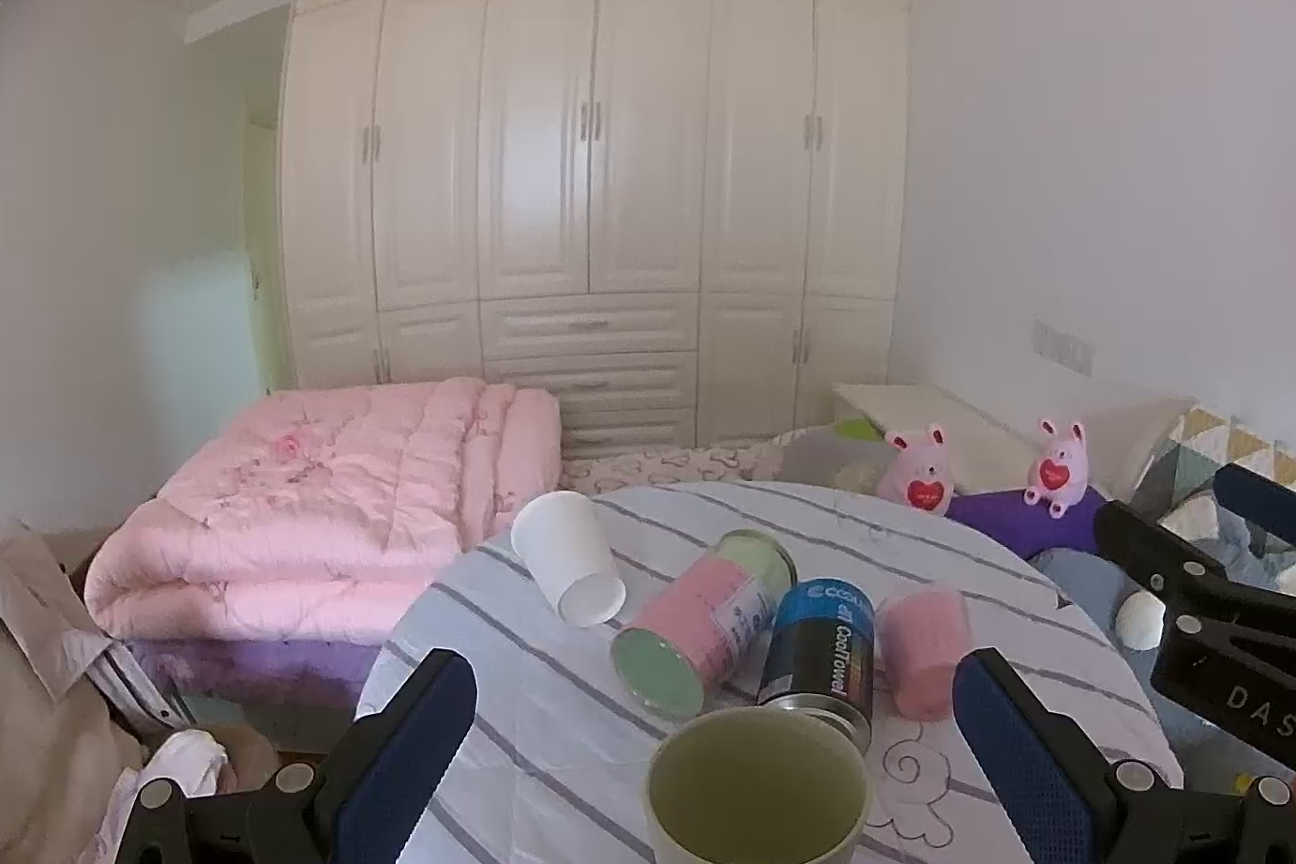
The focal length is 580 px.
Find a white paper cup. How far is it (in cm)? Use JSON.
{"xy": [573, 554], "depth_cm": 38.7}
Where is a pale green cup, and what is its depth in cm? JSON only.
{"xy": [756, 817], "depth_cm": 22.6}
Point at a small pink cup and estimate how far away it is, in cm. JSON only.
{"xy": [925, 653], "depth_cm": 31.1}
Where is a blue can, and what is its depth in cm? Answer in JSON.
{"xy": [821, 648], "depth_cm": 29.8}
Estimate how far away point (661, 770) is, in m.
0.188
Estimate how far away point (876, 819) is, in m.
0.258
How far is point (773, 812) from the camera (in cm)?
22.3
